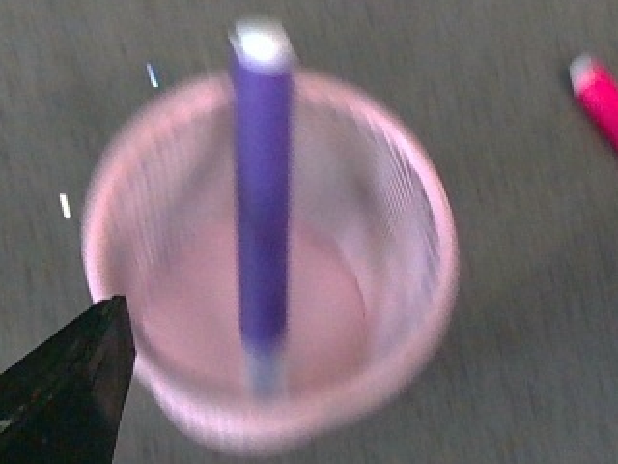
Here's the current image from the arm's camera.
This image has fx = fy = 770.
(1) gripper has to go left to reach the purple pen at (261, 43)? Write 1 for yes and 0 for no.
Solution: 1
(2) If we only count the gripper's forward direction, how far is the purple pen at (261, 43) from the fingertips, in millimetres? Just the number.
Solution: 100
